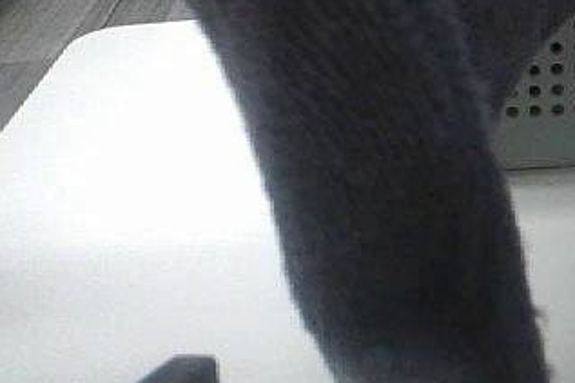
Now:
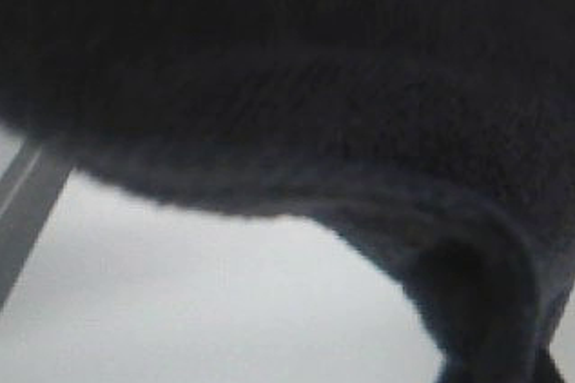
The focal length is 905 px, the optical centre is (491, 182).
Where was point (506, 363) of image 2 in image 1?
on the gripper
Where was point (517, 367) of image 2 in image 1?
on the gripper
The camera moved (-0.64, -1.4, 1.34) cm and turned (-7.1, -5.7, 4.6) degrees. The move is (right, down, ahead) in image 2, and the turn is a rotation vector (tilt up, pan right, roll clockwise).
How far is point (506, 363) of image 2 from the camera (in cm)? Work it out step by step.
Match in image 1: it moves with the camera, so can't triangulate
Estimated depth ≈ 10.3 cm
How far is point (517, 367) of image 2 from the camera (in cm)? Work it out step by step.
Match in image 1: it moves with the camera, so can't triangulate
Estimated depth ≈ 10.6 cm
